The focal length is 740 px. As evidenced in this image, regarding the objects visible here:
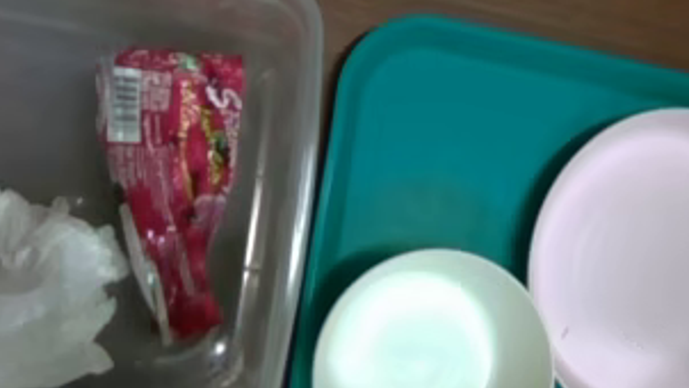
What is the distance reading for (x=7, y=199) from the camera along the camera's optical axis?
1.115 feet

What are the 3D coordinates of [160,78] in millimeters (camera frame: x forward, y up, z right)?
(354, 52, -84)

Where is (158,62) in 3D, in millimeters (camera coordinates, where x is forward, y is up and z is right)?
(354, 59, -85)

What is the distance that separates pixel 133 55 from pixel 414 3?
152 mm

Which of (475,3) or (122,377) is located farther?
(475,3)

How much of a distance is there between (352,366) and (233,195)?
0.108 metres

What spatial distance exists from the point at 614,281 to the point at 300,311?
0.589 ft

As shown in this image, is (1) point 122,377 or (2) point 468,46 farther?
(2) point 468,46

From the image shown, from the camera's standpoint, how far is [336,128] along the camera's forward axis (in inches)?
15.14

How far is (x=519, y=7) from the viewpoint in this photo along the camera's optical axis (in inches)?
16.56

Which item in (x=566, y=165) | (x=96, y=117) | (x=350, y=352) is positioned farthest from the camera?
(x=566, y=165)

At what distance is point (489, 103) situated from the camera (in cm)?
41.1

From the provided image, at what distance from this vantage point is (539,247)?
39.2 cm

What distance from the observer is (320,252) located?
0.381m

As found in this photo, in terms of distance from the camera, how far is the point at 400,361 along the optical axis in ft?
1.279

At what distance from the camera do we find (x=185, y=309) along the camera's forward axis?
1.090ft

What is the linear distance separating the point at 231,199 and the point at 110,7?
0.344ft

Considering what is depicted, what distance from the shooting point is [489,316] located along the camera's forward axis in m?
0.395

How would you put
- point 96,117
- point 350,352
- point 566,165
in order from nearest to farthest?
point 96,117 < point 350,352 < point 566,165

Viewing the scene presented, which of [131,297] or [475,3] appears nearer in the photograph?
[131,297]

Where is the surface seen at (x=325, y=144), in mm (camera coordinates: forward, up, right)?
(391, 25, -10)

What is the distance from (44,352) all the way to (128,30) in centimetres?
15.8

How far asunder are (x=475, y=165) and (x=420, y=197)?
36 millimetres
